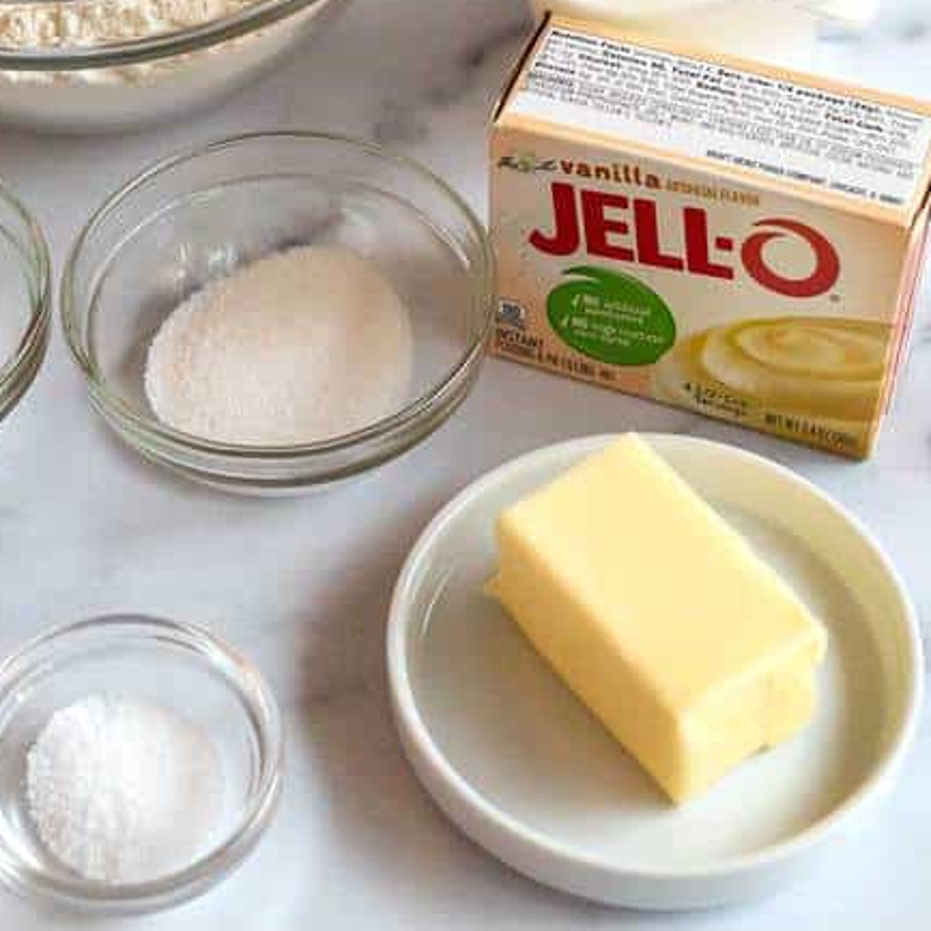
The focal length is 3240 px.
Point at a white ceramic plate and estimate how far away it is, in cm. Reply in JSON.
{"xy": [581, 768], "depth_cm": 63.7}
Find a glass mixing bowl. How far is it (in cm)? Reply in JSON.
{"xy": [56, 24], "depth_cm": 71.3}
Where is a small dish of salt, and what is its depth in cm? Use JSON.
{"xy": [280, 308], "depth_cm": 72.1}
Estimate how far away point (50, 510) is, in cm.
69.8
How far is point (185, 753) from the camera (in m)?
0.644
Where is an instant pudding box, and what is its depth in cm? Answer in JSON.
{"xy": [710, 228], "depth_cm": 66.3}
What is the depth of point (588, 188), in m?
0.669
